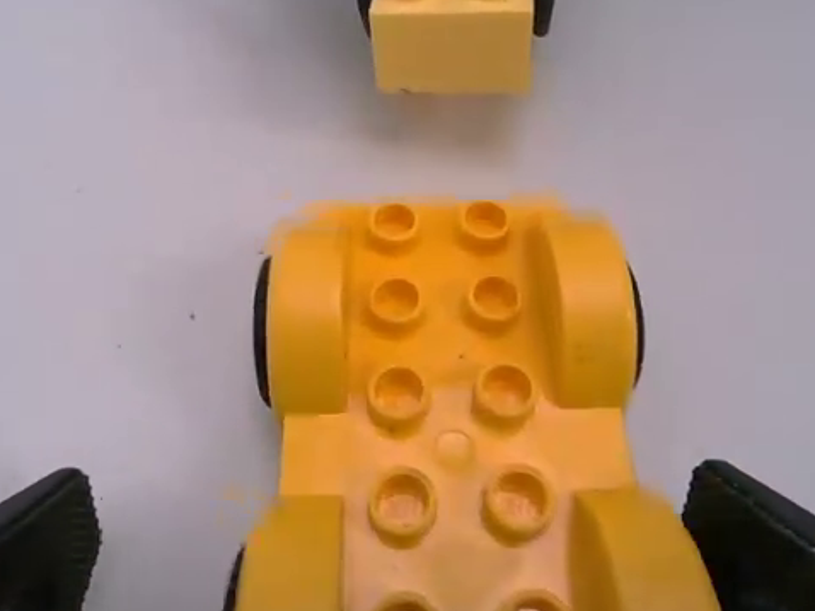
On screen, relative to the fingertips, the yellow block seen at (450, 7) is higher.
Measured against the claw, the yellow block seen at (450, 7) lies right.
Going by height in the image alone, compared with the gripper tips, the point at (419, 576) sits lower.
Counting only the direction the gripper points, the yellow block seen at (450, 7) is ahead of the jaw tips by 69 mm.
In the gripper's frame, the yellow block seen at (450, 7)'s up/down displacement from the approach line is 60 mm up.
